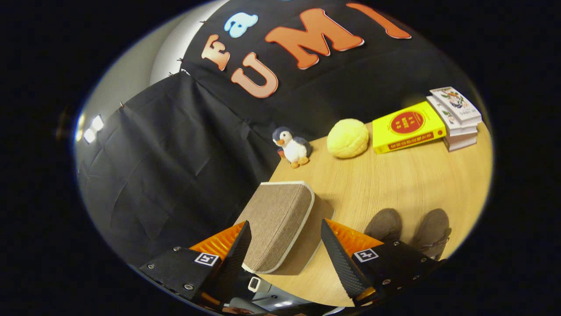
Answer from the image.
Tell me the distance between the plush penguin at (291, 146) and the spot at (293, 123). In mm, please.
Best guess: 297 millimeters.
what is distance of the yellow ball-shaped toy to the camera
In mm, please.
It's about 451 millimeters away.
